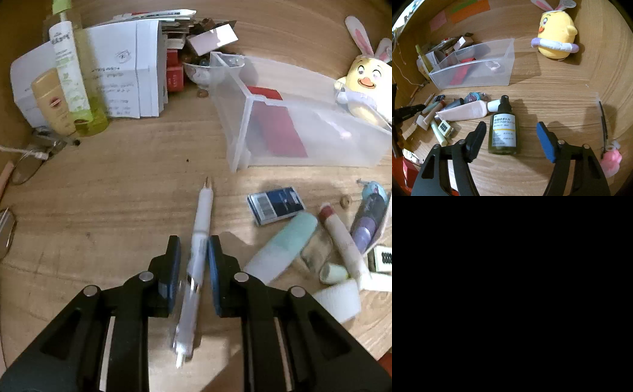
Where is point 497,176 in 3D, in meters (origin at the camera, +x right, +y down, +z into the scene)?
(-0.019, 0.106, 0.097)

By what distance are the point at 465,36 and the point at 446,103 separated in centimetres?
31.8

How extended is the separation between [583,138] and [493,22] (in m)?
0.48

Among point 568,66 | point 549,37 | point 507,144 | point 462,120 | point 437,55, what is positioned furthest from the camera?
point 437,55

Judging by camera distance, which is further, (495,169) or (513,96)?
(513,96)

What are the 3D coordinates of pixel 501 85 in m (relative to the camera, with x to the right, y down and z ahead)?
(-0.021, -0.034, 0.218)

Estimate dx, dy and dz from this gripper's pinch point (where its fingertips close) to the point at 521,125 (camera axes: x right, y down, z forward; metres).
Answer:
(0.016, 0.005, 0.017)

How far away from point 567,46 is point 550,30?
0.07 m

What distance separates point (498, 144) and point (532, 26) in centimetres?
41.6

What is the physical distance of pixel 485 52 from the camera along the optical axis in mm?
298

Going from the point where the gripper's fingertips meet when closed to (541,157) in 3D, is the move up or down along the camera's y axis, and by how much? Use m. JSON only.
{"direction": "down", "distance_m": 0.044}

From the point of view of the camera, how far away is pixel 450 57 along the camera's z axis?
0.28 m

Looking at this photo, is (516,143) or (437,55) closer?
(516,143)

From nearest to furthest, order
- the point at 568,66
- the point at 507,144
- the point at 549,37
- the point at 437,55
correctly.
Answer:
the point at 507,144 → the point at 549,37 → the point at 568,66 → the point at 437,55

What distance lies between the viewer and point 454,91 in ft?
0.78

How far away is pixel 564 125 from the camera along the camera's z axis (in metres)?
0.13

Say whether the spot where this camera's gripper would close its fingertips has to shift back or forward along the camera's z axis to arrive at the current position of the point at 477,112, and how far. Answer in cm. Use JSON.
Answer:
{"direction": "forward", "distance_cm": 3.1}

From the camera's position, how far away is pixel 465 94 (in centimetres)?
22.0

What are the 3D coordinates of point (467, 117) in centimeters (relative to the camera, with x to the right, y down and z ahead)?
(-8.4, 3.5, 16.3)

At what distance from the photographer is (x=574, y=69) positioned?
8.95 inches

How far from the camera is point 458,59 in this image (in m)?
0.33

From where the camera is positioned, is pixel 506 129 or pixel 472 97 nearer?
pixel 506 129

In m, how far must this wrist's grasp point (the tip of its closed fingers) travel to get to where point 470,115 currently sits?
0.08

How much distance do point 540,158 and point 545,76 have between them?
188mm

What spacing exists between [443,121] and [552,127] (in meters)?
0.21

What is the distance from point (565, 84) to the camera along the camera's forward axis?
0.625 ft

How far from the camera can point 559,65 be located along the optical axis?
249 millimetres
